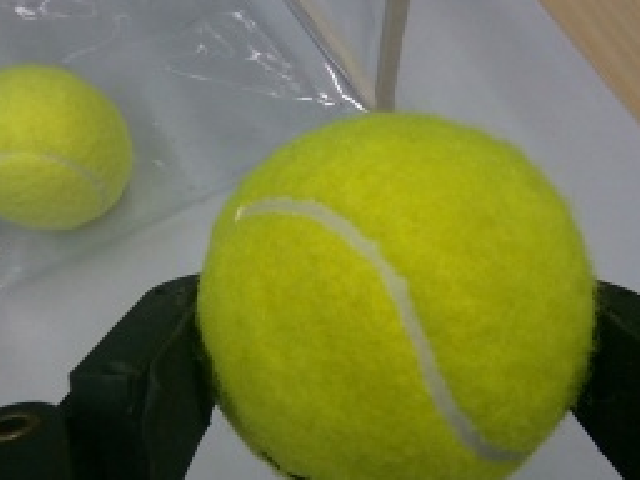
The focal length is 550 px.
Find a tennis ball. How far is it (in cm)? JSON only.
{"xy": [398, 301], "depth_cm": 6.6}
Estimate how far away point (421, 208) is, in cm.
6.9
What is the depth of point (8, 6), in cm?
29.2
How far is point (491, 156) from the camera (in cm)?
7.7
